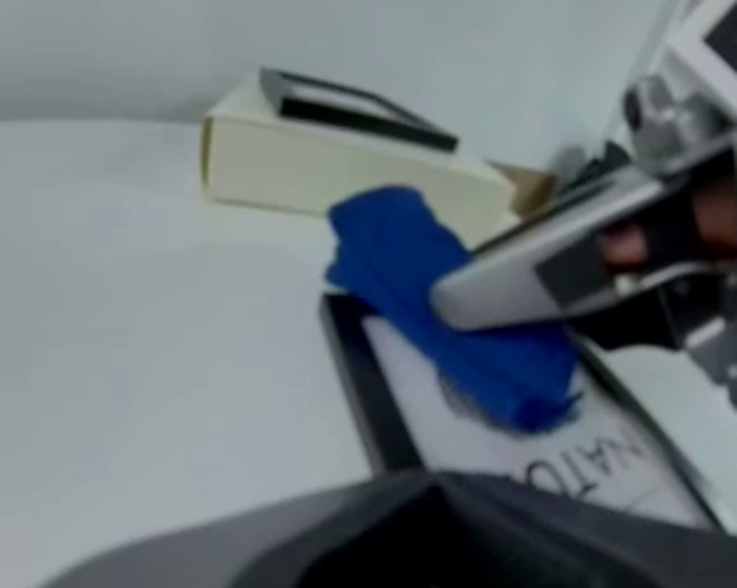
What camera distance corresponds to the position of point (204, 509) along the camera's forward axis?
0.10 meters

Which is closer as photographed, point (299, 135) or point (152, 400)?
point (152, 400)

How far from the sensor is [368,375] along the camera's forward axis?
0.493ft

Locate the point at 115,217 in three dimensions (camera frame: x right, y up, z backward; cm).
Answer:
(-15.9, 4.7, -21.6)

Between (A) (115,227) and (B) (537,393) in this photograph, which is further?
(A) (115,227)

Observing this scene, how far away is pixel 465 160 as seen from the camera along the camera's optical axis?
31.9 centimetres

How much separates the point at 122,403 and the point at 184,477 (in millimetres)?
38

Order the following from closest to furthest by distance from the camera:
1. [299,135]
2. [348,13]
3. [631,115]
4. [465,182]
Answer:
[631,115] < [299,135] < [465,182] < [348,13]

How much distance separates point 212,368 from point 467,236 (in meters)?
0.24

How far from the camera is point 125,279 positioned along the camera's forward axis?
0.576ft

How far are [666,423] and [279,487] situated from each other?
0.22 m

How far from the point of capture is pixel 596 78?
36.05 inches

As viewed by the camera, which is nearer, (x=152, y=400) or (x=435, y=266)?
(x=152, y=400)

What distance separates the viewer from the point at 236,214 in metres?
0.25

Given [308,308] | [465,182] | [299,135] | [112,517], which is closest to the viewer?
[112,517]

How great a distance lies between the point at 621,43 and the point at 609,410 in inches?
50.87

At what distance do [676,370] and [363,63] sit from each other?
0.62 m

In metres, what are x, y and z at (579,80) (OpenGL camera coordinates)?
(0.596, 0.630, -0.887)

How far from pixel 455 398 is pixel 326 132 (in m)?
0.20

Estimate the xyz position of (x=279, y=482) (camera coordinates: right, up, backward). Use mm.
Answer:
(-31, -62, -117)

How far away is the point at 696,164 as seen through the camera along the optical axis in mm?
78

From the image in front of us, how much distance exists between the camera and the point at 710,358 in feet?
0.33

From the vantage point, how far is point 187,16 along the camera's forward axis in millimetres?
399
